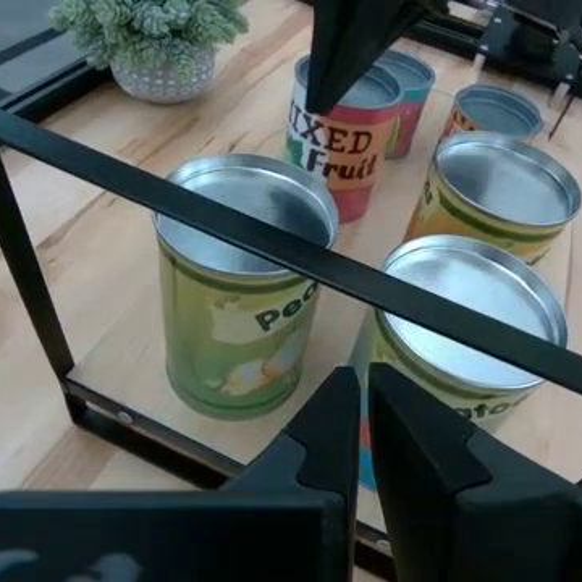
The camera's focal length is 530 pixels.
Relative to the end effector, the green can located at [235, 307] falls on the left.
